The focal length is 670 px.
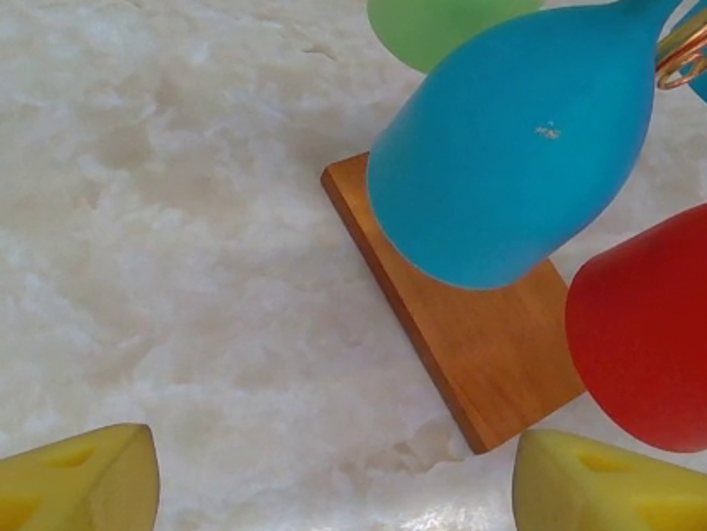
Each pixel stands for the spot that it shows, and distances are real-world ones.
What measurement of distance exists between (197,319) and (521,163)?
264 mm

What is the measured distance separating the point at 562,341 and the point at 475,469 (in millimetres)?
103

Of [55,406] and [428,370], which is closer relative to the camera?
[55,406]

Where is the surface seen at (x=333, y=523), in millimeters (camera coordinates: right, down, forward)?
(-12, 145, 388)

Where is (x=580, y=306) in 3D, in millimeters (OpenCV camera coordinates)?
(86, 15, 257)

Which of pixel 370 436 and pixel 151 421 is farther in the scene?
pixel 370 436

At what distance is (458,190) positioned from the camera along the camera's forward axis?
0.719 feet

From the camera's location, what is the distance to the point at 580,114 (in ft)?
0.626

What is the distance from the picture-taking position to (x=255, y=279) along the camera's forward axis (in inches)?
17.04

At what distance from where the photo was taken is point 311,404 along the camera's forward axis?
0.411m

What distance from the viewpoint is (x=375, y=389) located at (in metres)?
0.427

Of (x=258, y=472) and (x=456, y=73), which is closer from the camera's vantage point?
(x=456, y=73)

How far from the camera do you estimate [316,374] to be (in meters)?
0.420

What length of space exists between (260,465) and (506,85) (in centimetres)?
27.3

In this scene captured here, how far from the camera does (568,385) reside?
1.453 feet

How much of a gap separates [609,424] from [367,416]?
171mm

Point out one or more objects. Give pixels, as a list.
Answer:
- blue glass [521,151]

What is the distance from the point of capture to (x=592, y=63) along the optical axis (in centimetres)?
18.5
